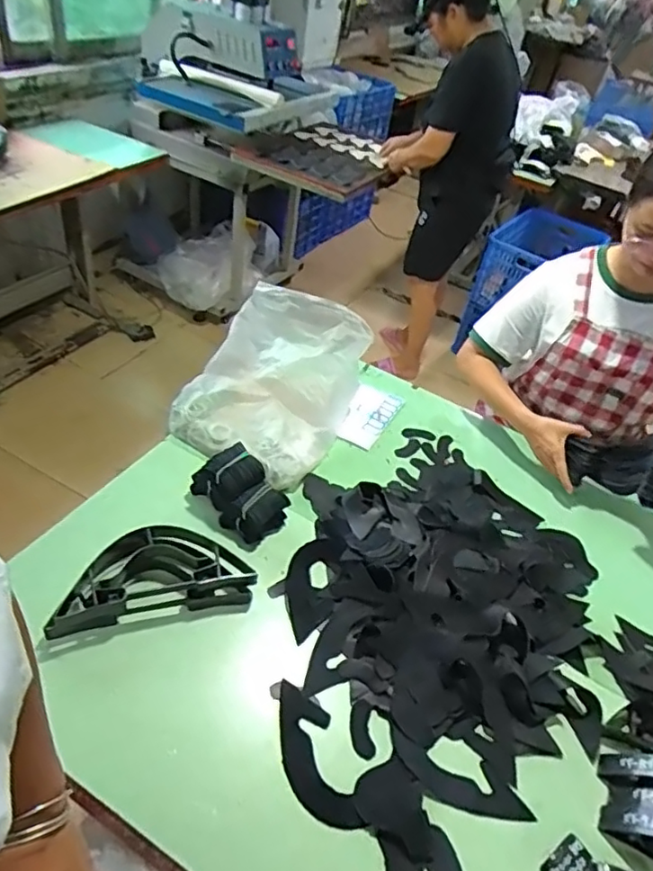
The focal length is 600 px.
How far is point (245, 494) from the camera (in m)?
0.99
